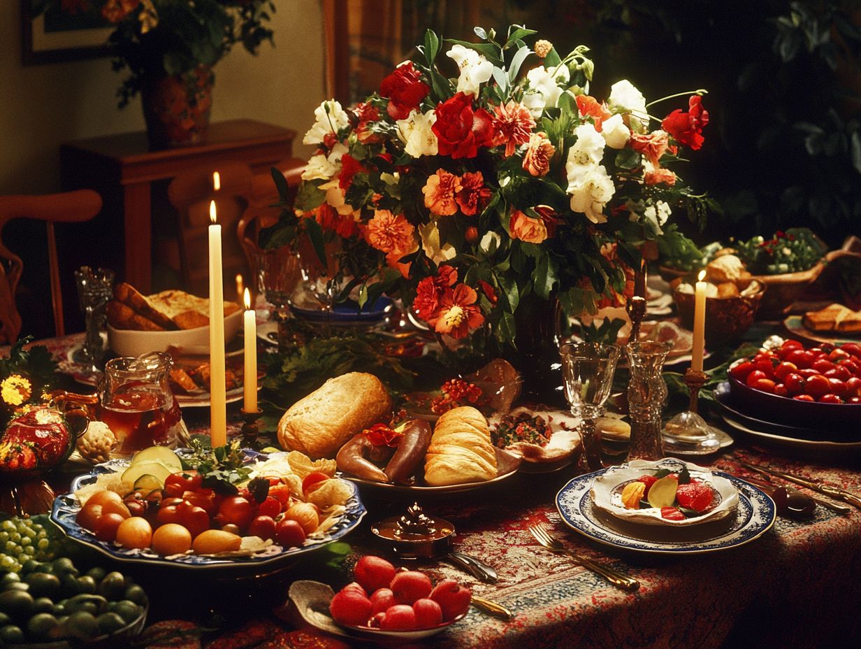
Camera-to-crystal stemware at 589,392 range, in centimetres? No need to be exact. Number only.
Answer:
223
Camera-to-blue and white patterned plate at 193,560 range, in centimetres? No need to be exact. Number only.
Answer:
185
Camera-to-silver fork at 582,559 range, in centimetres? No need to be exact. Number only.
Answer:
202
